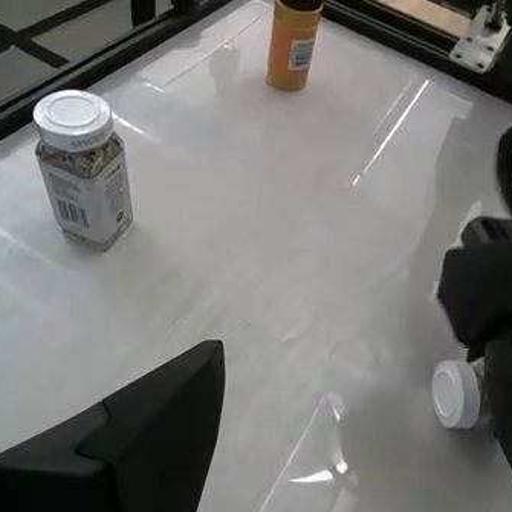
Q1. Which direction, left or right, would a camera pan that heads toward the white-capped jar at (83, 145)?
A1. left

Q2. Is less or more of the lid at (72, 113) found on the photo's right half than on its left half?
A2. less

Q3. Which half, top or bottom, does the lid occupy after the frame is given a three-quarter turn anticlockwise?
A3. top

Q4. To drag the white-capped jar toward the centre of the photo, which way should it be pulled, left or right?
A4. right

